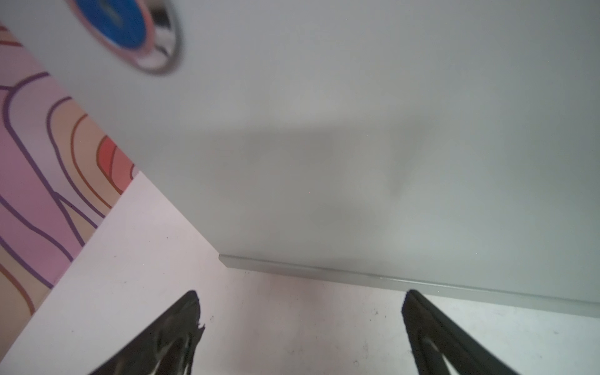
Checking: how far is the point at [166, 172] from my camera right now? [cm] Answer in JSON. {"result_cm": 10.0}
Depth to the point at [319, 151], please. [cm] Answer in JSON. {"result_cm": 7.6}
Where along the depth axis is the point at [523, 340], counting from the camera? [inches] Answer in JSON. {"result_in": 5.4}
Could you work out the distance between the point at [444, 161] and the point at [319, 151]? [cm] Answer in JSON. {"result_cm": 4.4}
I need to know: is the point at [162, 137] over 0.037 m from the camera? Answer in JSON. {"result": true}
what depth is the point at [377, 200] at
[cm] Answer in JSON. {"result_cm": 9.1}
